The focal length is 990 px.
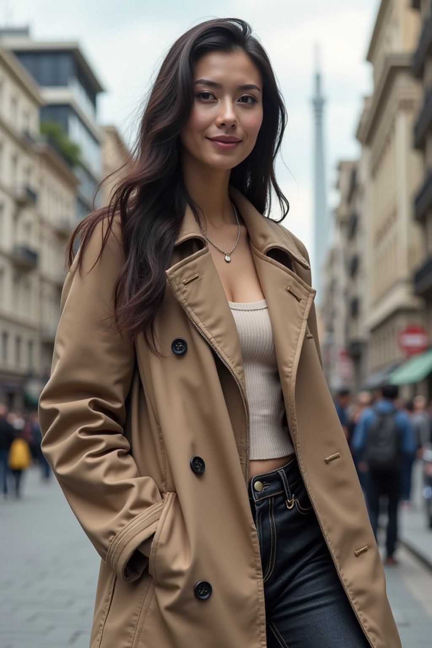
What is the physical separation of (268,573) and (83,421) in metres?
0.57

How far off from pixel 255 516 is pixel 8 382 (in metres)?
47.3

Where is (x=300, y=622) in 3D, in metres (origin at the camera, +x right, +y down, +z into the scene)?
(0.20, 0.71, 2.37)

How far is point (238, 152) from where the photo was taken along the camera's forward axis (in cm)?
261

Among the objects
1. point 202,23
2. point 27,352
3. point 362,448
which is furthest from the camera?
point 27,352

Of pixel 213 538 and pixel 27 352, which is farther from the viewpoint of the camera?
pixel 27 352

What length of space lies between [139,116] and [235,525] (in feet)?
3.79

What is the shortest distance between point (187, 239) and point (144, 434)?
0.50 metres

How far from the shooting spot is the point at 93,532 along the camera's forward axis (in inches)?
87.8

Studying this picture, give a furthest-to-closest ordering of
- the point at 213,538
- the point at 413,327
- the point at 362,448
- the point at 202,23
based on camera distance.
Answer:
the point at 413,327 → the point at 362,448 → the point at 202,23 → the point at 213,538

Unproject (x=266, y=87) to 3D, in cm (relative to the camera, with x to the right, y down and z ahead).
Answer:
(14, -66, 276)

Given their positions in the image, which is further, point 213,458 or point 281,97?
point 281,97

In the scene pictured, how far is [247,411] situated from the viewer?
237cm

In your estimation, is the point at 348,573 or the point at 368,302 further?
the point at 368,302

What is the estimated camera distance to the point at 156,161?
8.35ft

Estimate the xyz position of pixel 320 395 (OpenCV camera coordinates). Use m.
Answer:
(0.27, 0.18, 2.54)

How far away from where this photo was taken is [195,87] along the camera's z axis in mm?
2553

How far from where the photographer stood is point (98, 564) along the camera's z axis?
30.4ft

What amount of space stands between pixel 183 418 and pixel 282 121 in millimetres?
1057

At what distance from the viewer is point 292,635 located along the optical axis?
7.75ft

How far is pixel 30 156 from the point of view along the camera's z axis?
5459 centimetres

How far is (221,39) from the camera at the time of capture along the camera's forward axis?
260 centimetres

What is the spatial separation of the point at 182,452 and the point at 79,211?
6783 cm
